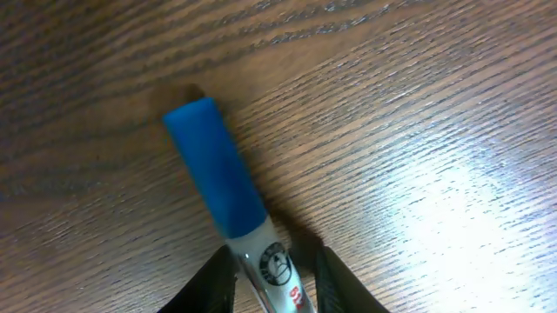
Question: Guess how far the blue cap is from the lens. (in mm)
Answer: around 74 millimeters

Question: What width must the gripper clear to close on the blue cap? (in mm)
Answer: around 14 millimeters

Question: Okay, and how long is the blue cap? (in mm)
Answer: around 39 millimeters

